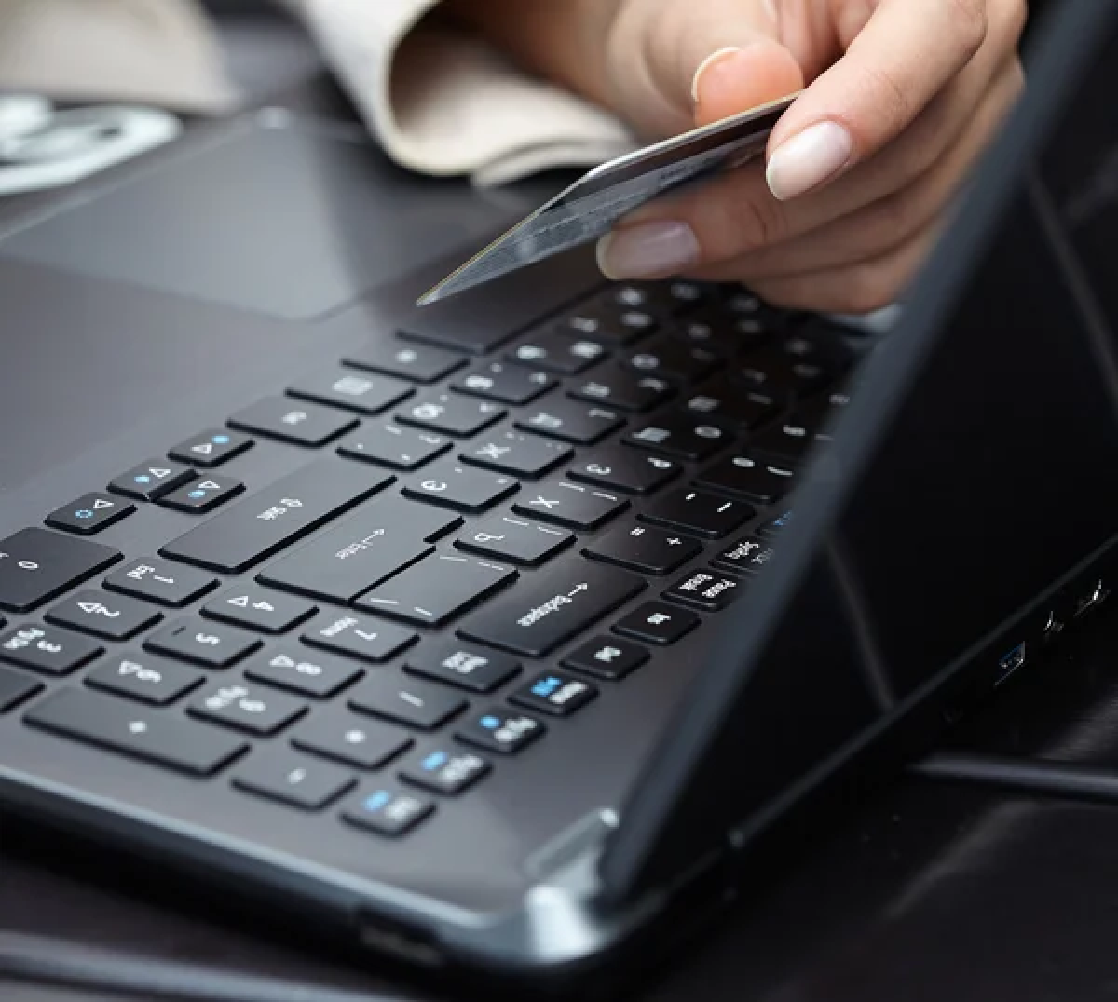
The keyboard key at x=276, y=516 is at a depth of five hundred twenty-nine millimetres.
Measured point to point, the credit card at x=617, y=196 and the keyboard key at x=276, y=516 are eighty-five millimetres apart.
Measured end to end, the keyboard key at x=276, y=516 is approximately forty-two millimetres.
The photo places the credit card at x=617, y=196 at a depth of five hundred eighteen millimetres.
